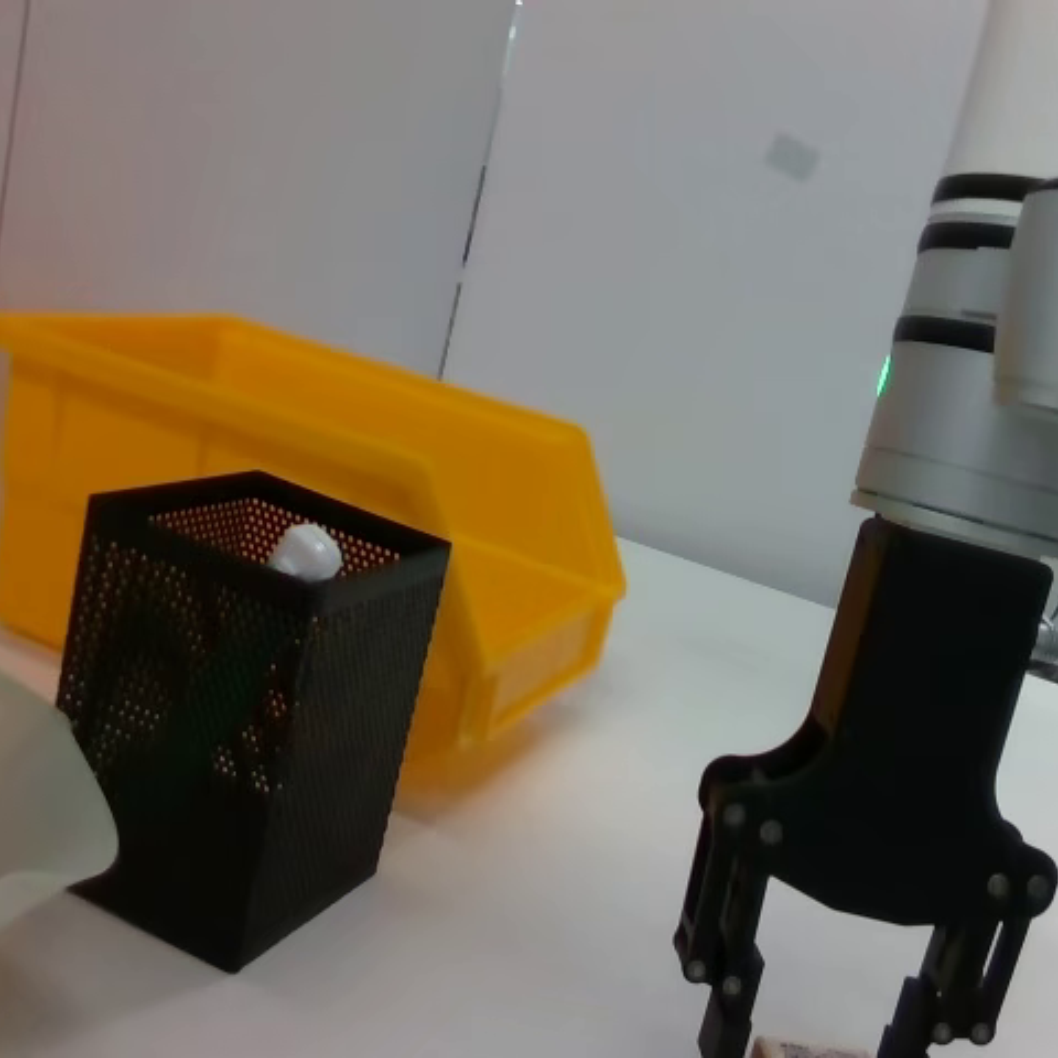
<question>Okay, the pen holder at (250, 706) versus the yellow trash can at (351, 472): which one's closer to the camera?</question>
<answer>Pretty sure it's the pen holder.</answer>
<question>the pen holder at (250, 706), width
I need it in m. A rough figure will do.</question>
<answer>That'd be about 0.10 m.</answer>
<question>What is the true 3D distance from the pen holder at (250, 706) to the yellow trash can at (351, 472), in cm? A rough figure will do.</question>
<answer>It comes to 12 cm.</answer>
